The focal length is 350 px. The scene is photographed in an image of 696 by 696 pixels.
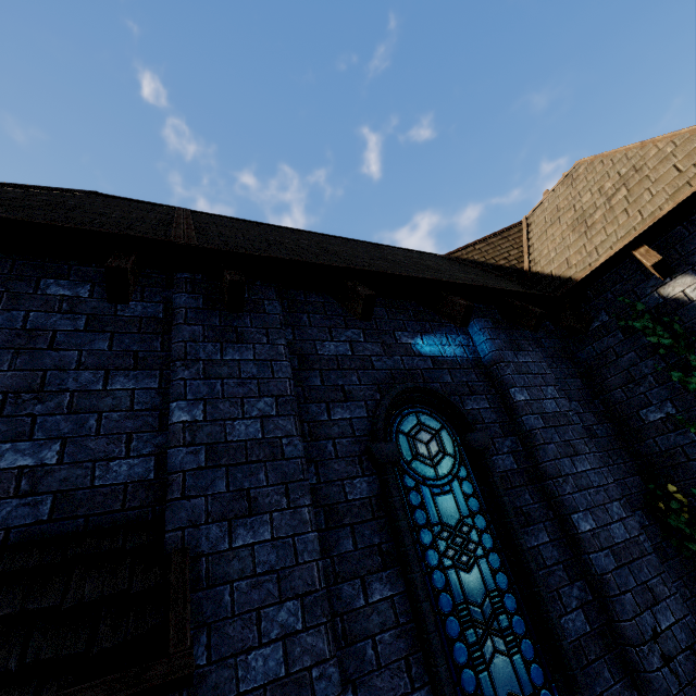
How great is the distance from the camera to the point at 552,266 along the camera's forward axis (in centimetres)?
617

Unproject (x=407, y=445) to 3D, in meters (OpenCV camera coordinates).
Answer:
(0.62, 1.02, 3.64)

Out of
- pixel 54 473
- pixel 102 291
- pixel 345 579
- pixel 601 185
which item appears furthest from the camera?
pixel 601 185

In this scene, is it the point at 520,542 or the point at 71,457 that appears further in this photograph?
the point at 520,542

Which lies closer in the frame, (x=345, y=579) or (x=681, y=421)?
(x=345, y=579)

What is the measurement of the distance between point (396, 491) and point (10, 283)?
379 centimetres

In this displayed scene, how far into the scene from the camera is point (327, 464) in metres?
3.17

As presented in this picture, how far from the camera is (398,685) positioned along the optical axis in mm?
2486

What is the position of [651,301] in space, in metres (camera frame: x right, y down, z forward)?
(4.24, -0.65, 4.86)

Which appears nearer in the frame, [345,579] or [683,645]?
[345,579]

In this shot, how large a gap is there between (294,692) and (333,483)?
1338 millimetres

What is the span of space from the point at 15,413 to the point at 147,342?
1.01m

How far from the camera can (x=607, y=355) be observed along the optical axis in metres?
5.35

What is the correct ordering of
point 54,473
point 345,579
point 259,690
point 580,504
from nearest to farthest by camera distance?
point 259,690 < point 54,473 < point 345,579 < point 580,504

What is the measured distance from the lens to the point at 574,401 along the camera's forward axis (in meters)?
5.14

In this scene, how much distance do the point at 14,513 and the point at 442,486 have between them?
3.36m

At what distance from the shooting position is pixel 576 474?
4.03m

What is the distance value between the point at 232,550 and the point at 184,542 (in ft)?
1.03

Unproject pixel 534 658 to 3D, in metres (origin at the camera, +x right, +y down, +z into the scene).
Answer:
(1.59, 2.65, 2.97)

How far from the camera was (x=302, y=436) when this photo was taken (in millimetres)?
3223

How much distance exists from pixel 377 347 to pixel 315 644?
9.19ft

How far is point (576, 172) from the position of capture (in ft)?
23.6

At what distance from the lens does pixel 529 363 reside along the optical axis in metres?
4.86
